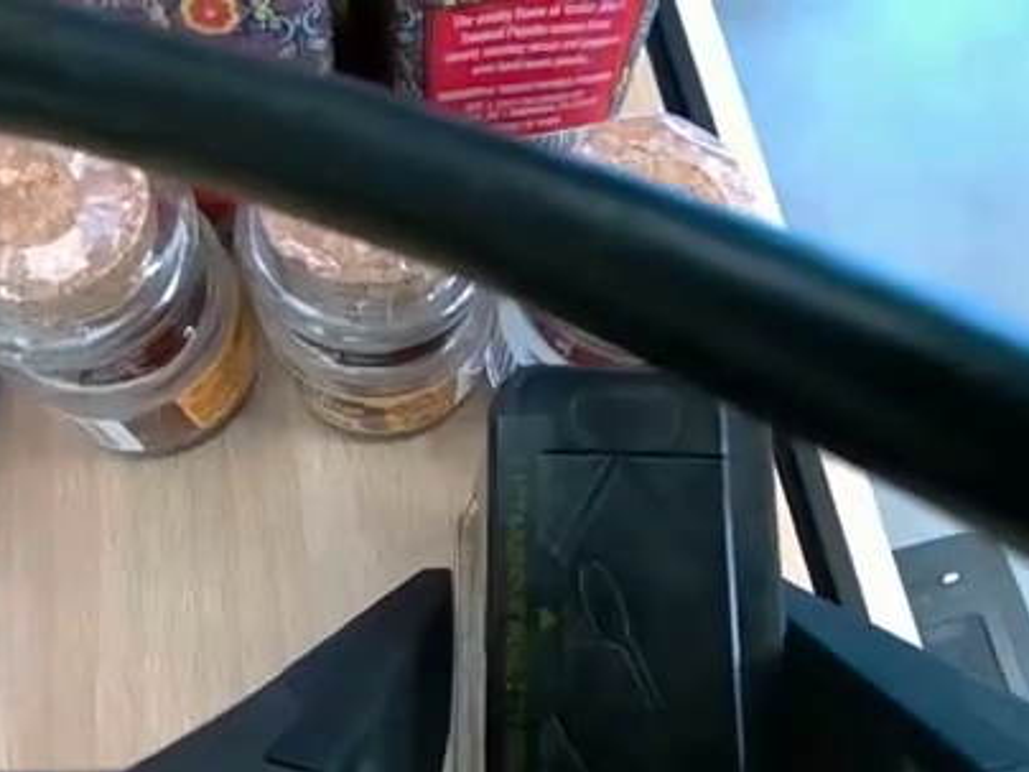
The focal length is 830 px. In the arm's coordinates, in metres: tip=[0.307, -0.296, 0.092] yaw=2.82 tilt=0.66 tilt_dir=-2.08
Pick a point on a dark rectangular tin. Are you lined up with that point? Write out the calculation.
Dark rectangular tin: at (632, 513)
Going straight down, the gripper lands at: (601, 600)
Offset right in the picture: about -0.004 m
Offset up in the picture: about 0.005 m
Picture right, in the arm's axes = (cos(yaw), sin(yaw)) = (cos(2.82), sin(2.82)) = (-0.949, 0.316)
Picture up, in the arm's axes = (-sin(yaw), cos(yaw)) = (-0.316, -0.949)
Move = offset right * picture right + offset up * picture up = -0.004 * (-0.949, 0.316) + 0.005 * (-0.316, -0.949) = (0.002, -0.006) m
Target = tip + move = (0.307, -0.296) + (0.002, -0.006) = (0.309, -0.302) m
Distance to move = sqrt(0.002^2 + (-0.006)^2) = 0.006 m
Lined up (within 0.02 m)? 0.006 < 0.02, so yes
